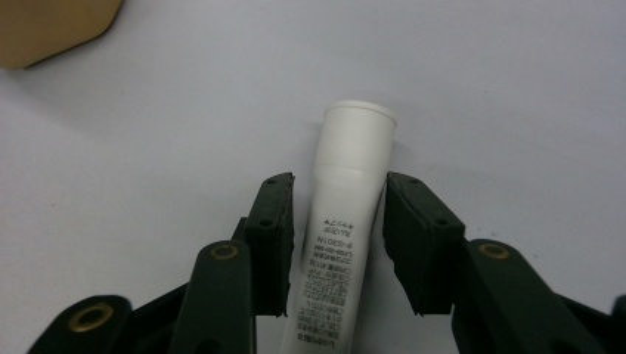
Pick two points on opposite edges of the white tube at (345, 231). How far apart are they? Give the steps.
Real size ≈ 1.8 cm
Edges: (307, 224), (367, 236)
Size in the image = √((367 - 307)² + (236 - 224)²) = 61 px
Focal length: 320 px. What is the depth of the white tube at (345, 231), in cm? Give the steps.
Distance from the camera = focal length × real size / size in the image = 320 × 1.8 / 61 = 9.4 cm
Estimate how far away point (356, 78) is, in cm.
12.7
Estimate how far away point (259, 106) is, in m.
0.127
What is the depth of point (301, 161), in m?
0.121
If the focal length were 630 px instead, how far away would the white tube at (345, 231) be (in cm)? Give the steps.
Distance from the camera = focal length × real size / size in the image = 630 × 1.8 / 61 = 18.6 cm
